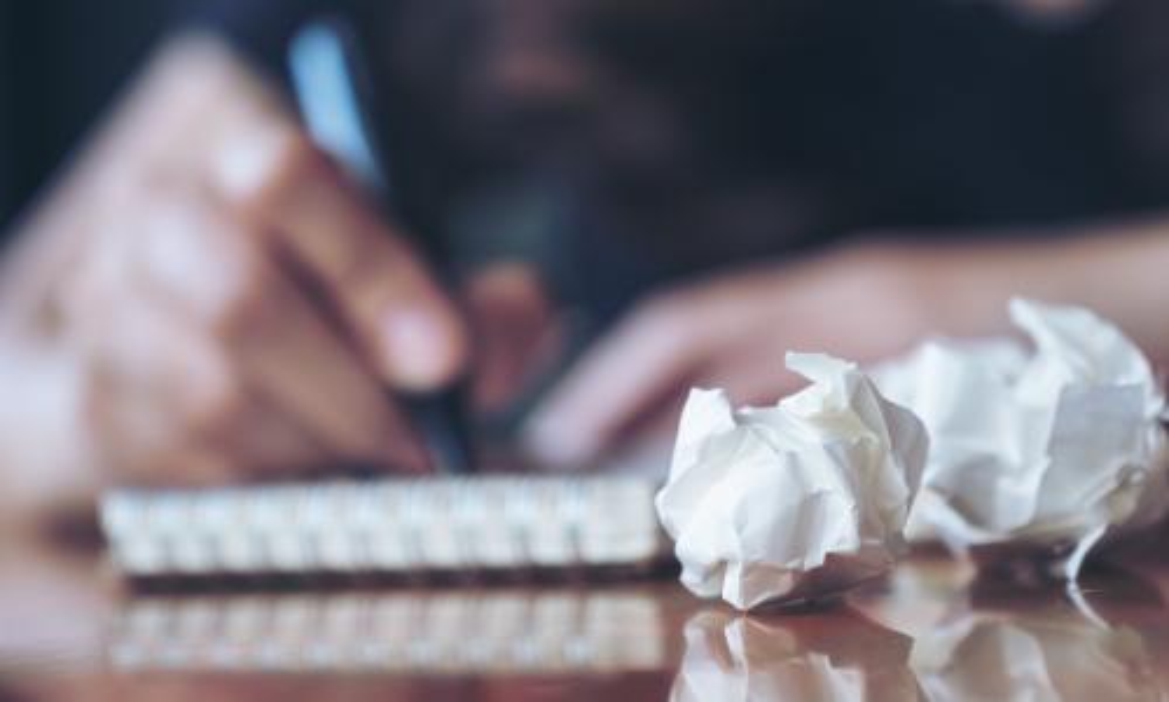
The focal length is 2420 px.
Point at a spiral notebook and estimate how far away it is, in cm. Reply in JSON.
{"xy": [386, 527], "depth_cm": 43.4}
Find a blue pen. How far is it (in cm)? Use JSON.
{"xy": [368, 164], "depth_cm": 64.0}
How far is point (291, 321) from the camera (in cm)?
64.9
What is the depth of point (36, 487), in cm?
68.6
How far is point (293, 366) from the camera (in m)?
0.653
